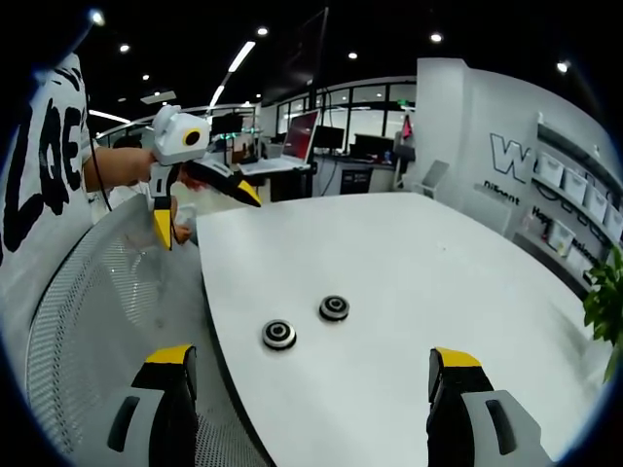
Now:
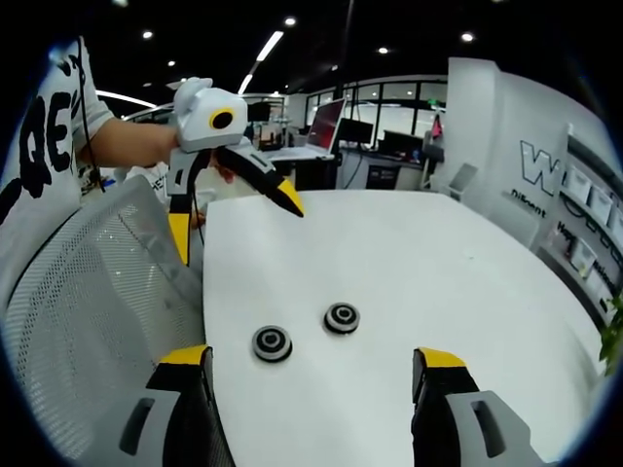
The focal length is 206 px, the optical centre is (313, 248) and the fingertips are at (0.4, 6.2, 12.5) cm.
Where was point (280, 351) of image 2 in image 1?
[286, 340]
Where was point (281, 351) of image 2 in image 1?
[288, 340]
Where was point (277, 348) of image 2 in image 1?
[284, 338]
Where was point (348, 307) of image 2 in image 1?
[339, 299]
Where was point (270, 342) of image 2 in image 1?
[277, 333]
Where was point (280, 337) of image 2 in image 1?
[286, 328]
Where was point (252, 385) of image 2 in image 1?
[266, 372]
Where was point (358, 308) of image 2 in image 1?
[347, 299]
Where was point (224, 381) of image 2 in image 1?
[240, 371]
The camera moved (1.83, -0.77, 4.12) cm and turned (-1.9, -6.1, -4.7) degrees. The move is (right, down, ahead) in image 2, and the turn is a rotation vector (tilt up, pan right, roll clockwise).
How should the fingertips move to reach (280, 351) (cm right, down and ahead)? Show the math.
In image 1: (286, 340)
Lens distortion: too large to triangulate
Depth by eye: about 19.2 cm
Right of the camera: about -3.4 cm
Down from the camera: about 10.7 cm
Offset = (right, down, depth) - fingertips = (-3.4, 10.7, 19.2) - (0.4, 6.2, 12.5) = (-3.8, 4.5, 6.7) cm
Would the fingertips close on that exact spot? no
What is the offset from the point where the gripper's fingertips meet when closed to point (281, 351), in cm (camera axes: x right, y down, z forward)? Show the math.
In image 1: (288, 340)
Lens distortion: too large to triangulate
Depth by eye: about 19.3 cm
Right of the camera: about -3.2 cm
Down from the camera: about 10.7 cm
Offset = (right, down, depth) - fingertips = (-3.2, 10.7, 19.3) - (0.4, 6.2, 12.5) = (-3.6, 4.5, 6.8) cm
Would the fingertips close on that exact spot? no
